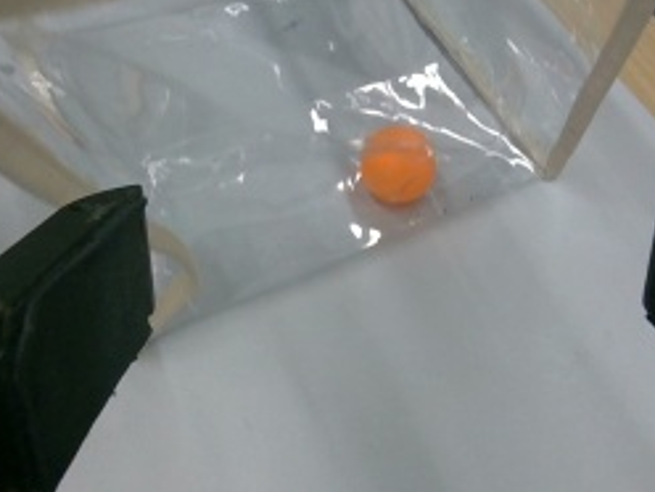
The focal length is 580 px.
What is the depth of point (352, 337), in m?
0.272
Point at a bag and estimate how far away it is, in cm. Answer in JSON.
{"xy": [194, 54], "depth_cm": 35.5}
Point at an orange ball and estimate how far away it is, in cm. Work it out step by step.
Pixel: (394, 160)
Edges: (397, 125), (397, 205)
Span in the image = 205 - 125 = 80 px
Actual span ≈ 4.1 cm
Depth = focal length * actual span / span in the image = 580 * 4.1 / 80 = 29.7 cm
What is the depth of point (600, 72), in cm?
24.0
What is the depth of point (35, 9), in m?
0.099
